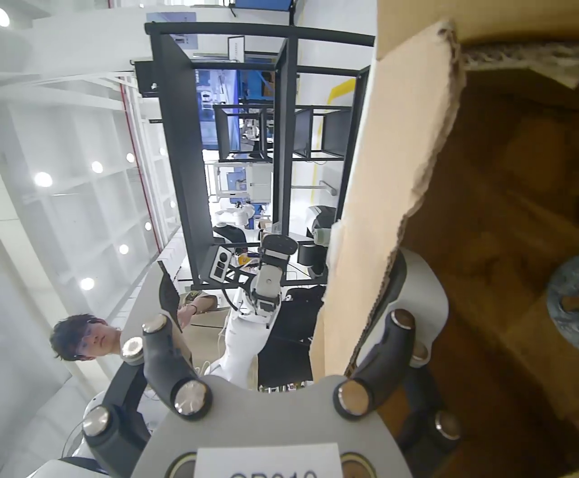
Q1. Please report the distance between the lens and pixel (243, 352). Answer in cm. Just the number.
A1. 52.6

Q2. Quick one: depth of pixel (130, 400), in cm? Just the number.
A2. 6.8

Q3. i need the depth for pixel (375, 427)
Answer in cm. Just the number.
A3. 5.1

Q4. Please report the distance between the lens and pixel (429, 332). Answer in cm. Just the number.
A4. 7.5

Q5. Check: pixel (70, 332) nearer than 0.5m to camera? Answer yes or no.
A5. No.

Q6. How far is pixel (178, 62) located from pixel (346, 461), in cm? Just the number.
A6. 83.9

